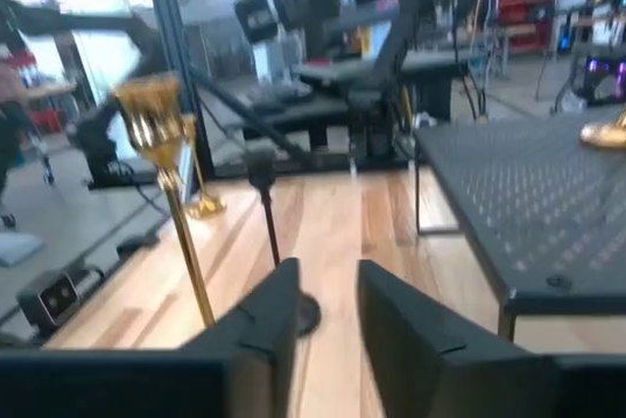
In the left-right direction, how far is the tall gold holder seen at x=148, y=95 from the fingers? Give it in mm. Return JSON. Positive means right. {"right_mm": -69}
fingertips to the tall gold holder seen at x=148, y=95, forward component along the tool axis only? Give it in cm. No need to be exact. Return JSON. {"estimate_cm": 6}
